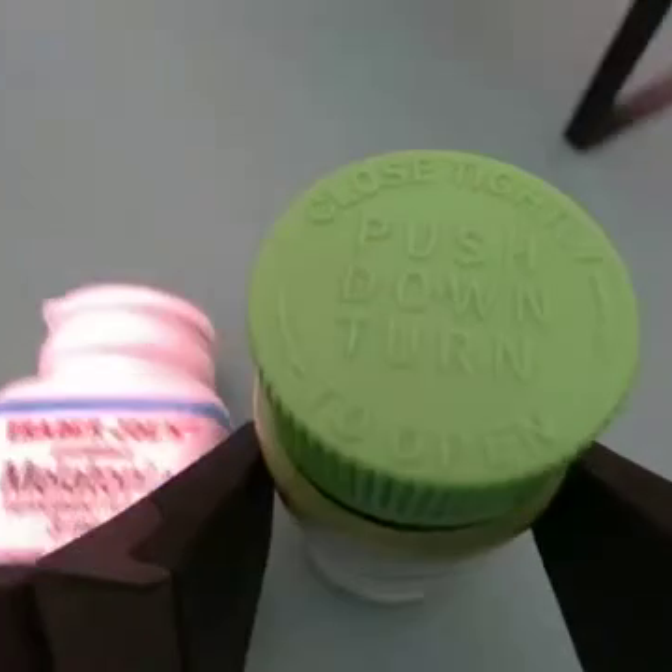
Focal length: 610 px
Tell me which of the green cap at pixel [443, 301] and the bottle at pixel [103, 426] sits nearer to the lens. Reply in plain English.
Measured from the camera, the closer of the green cap at pixel [443, 301] and the bottle at pixel [103, 426] is the green cap.
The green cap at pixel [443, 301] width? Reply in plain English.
The true width of the green cap at pixel [443, 301] is 1.7 inches.
